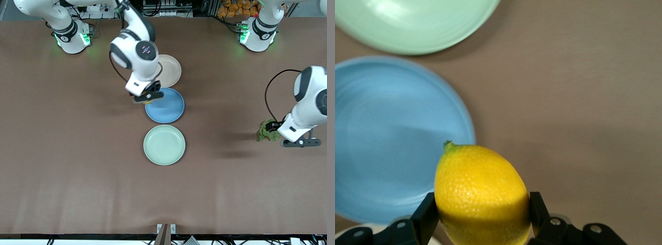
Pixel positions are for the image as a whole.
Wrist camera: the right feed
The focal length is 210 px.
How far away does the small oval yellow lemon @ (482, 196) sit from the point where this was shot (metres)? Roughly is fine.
0.13 metres
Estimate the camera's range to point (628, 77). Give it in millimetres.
267 millimetres
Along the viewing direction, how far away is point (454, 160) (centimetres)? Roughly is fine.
15 centimetres
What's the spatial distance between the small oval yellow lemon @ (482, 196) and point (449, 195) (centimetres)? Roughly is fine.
2 centimetres
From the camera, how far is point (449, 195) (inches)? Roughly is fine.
5 inches
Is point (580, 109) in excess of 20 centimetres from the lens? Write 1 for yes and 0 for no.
1
